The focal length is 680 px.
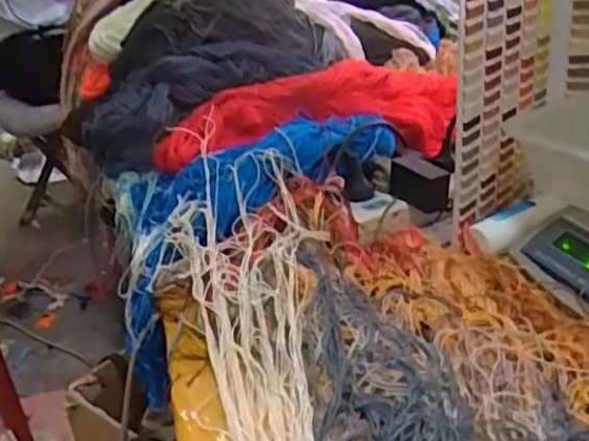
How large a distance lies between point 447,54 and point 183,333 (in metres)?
0.678

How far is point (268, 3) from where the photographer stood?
932 mm

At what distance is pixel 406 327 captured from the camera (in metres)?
0.573

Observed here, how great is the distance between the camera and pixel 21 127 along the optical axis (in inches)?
75.48

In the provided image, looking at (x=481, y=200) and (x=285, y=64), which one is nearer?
(x=481, y=200)

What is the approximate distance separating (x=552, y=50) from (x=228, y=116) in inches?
15.04

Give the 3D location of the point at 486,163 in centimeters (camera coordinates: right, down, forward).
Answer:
(20.0, -6.0, 70.5)

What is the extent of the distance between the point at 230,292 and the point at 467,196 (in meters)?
0.265

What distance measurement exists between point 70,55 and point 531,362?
3.070 ft

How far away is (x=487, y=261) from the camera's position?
657 mm

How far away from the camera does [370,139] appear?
777mm

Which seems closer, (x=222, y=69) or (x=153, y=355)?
(x=153, y=355)

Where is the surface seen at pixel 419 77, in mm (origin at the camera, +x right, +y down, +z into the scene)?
(163, -187, 886)

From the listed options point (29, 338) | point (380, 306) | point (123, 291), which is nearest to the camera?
point (380, 306)

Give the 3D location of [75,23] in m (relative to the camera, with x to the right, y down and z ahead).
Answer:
(-0.364, -0.327, 1.142)

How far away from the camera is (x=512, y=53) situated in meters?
0.696

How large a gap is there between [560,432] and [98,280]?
157.9 centimetres

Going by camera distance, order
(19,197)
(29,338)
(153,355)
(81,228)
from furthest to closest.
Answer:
(19,197) > (81,228) > (29,338) > (153,355)

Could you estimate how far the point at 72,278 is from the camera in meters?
1.867

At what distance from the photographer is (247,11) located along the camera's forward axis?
918 mm

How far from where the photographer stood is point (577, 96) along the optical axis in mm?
767

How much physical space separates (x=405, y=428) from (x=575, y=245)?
0.894 feet

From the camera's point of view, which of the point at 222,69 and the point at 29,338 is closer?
the point at 222,69
